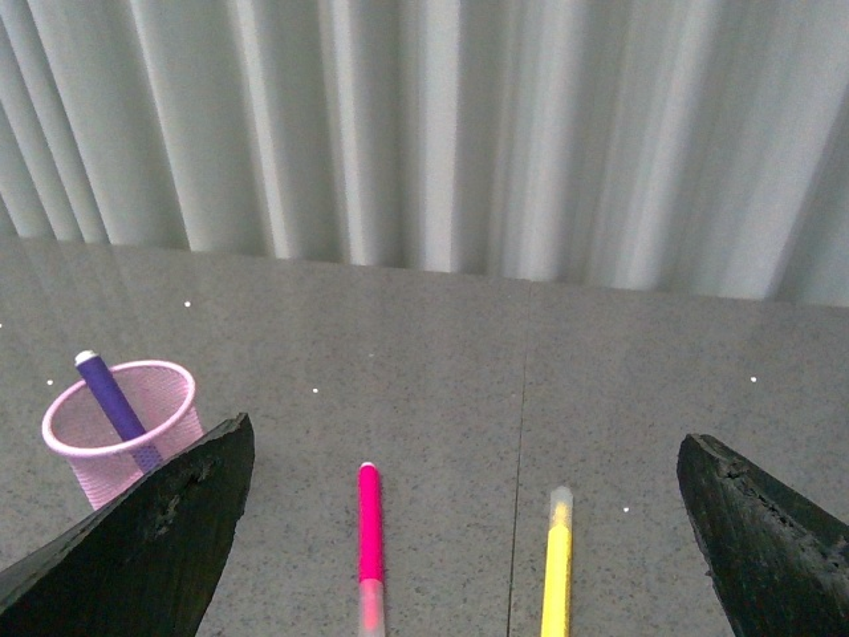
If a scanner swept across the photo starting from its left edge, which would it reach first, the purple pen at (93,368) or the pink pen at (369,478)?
the purple pen
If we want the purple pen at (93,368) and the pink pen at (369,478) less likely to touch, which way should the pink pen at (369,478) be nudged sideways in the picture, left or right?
right
